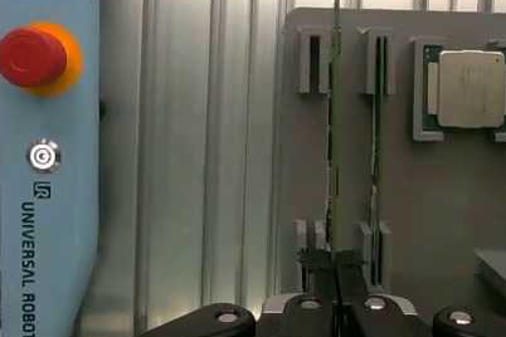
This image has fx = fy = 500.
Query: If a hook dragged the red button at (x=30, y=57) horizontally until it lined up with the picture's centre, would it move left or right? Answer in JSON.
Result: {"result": "right"}
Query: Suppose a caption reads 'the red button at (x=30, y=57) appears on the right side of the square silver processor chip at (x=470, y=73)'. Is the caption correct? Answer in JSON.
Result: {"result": "no"}
